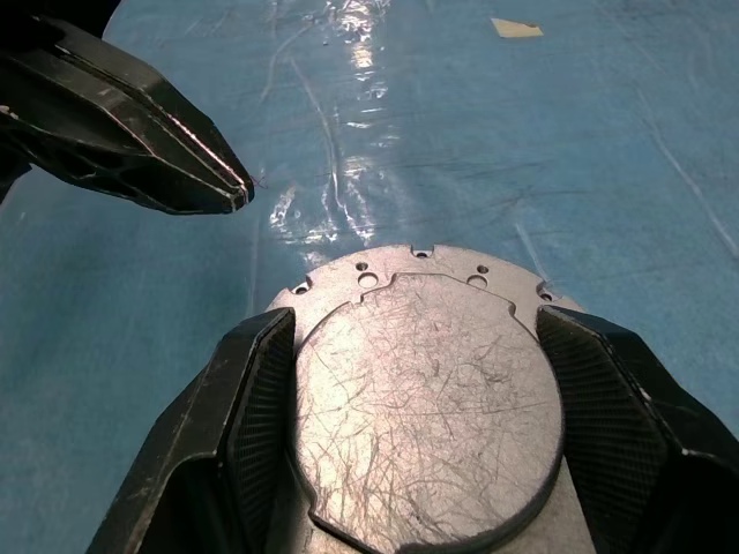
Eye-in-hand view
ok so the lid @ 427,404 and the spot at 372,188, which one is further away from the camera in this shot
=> The spot at 372,188
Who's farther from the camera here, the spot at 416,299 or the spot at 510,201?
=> The spot at 510,201
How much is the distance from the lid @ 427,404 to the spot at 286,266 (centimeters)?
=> 10.6 centimetres
